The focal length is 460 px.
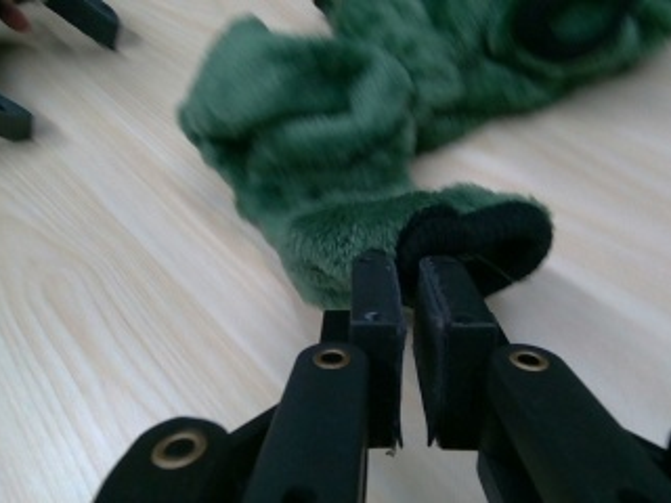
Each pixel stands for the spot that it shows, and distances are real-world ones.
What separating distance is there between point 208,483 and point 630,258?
6.34 inches

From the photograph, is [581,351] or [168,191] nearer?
[581,351]

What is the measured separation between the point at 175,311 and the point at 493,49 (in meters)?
0.16

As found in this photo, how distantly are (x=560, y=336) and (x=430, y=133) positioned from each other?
9.7 centimetres

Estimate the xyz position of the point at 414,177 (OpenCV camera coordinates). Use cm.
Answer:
(3.3, -3.2, 19.2)

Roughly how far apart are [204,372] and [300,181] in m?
0.07

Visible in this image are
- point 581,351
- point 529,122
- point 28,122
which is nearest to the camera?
point 581,351

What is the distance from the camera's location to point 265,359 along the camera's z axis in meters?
0.15

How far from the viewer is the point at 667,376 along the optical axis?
133mm

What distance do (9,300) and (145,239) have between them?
0.06 metres

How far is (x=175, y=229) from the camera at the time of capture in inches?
7.59

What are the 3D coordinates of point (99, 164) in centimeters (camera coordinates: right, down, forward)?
(-11.3, -4.2, 22.3)

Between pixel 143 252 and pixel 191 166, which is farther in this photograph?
pixel 191 166

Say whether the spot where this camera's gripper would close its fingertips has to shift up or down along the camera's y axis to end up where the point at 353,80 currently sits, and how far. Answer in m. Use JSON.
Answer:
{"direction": "up", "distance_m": 0.067}

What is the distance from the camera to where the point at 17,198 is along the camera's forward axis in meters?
0.22

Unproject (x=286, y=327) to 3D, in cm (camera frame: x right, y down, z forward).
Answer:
(-1.7, 2.7, 16.1)

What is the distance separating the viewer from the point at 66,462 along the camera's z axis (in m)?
0.14

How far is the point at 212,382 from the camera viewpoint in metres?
0.15

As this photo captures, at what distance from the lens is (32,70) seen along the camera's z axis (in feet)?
0.92

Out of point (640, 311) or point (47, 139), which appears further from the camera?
point (47, 139)

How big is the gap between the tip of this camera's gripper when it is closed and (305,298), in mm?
42

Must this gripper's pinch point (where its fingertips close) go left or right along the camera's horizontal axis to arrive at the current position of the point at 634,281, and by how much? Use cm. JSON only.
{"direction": "right", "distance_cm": 8.9}

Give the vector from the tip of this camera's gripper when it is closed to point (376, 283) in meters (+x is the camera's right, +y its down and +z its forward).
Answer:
(-0.007, 0.000, -0.027)

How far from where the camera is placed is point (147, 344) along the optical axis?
16.4cm

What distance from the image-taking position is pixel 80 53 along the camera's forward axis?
11.26 inches

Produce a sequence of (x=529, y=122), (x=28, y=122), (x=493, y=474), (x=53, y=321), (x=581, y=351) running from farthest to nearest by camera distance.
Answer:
(x=28, y=122), (x=529, y=122), (x=53, y=321), (x=581, y=351), (x=493, y=474)

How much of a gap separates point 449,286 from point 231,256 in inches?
4.56
